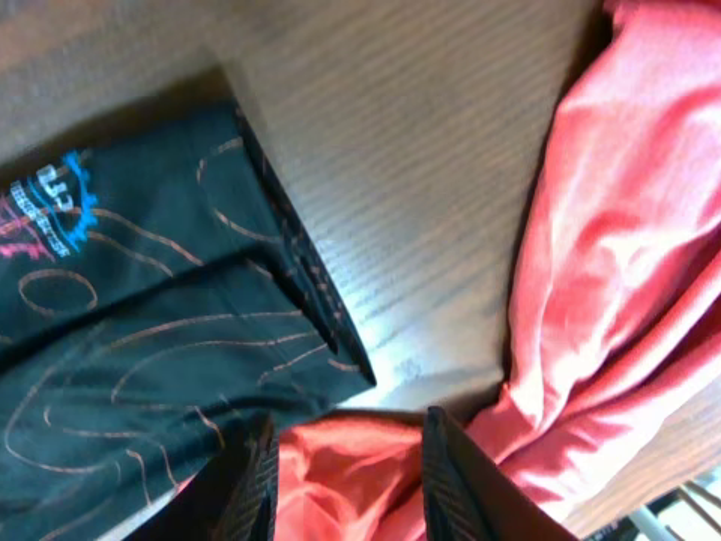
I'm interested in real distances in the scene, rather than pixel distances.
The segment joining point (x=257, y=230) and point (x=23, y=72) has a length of 8.3cm.
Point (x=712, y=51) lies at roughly 17.8cm from the camera.
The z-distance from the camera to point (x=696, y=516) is 190.9cm.
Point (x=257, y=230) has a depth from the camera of 16.8cm.
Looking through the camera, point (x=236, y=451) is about 7.4cm away.
